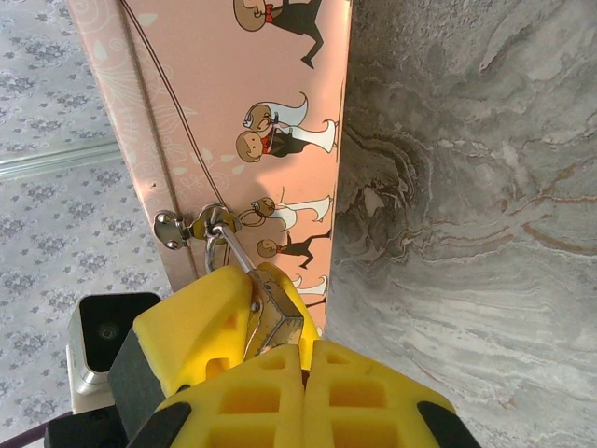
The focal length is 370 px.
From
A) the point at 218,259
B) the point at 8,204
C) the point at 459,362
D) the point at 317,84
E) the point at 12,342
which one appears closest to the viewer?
the point at 317,84

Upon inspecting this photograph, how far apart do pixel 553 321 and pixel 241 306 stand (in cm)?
11.5

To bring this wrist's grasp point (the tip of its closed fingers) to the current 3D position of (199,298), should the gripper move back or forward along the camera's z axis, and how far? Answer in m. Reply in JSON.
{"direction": "forward", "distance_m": 0.020}

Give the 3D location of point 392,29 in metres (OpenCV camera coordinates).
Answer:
(0.044, -0.092, 0.170)

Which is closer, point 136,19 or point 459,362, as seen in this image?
point 136,19

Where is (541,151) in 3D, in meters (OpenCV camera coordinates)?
(0.081, -0.024, 0.121)

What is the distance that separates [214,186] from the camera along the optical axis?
15.3cm

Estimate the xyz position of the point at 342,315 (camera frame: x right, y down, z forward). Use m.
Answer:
(0.040, 0.083, 0.335)

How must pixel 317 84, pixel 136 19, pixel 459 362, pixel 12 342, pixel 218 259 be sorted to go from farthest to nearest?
1. pixel 12 342
2. pixel 459 362
3. pixel 218 259
4. pixel 317 84
5. pixel 136 19

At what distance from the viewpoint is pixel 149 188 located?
0.147m

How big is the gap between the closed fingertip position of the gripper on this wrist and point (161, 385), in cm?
4.0

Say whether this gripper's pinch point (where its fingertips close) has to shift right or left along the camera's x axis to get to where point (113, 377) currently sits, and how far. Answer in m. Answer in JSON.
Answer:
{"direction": "left", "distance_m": 0.067}

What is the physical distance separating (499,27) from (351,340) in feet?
0.898

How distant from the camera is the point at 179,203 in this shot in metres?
0.153

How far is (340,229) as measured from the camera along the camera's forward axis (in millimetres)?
287

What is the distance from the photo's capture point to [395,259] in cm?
22.5

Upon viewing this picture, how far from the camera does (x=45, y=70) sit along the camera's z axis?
575 mm

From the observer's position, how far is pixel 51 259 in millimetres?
702

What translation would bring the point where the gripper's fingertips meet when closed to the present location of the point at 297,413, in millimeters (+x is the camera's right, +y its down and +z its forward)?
(-2, -4, -33)

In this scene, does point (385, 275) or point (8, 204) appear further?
point (8, 204)

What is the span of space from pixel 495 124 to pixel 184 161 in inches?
4.70

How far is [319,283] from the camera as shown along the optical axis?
200 mm

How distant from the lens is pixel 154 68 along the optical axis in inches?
4.81

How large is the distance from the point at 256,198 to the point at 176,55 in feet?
0.213

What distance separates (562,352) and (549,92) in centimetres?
9.3

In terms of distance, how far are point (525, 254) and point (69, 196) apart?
83.2cm
